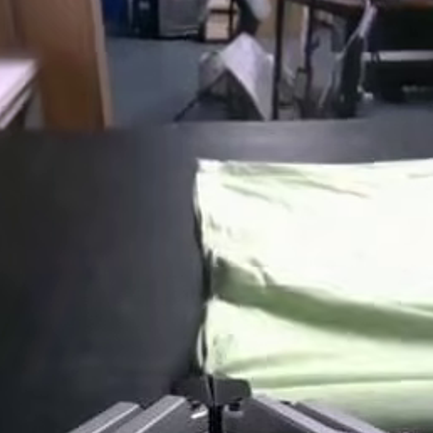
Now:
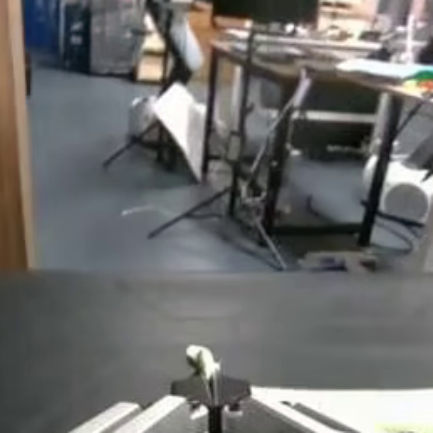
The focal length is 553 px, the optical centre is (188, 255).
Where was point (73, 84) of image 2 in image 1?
[143, 49]
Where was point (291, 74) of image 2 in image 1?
[355, 5]
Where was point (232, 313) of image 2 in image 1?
[276, 142]
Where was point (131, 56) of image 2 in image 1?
[198, 13]
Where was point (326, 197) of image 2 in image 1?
hidden
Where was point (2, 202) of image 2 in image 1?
[86, 120]
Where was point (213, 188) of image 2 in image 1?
hidden
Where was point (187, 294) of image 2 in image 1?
[239, 133]
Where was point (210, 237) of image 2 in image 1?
hidden
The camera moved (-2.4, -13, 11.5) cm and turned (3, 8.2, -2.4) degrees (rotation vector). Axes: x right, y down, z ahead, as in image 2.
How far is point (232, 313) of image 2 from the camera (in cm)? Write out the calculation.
In image 1: (276, 142)
Lens distortion: small
Corrected for the turn = (276, 142) rotated by (-3, -8.2, 2.4) degrees = (200, 175)
Shift in y = 175 − 313 = -138 px
Pixels from centre = 175 − 255 = -80 px
Depth = (focal length × move down − pixels from centre × move ahead) ÷ shift = (553 × (-13) − (-80) × 11.5) ÷ (-138) = (-7189 − (-920)) ÷ (-138) = -6269 ÷ (-138) = 45.4 cm
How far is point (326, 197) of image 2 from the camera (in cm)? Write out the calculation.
In image 1: hidden, so can't triangulate
Depth ≈ 308.9 cm
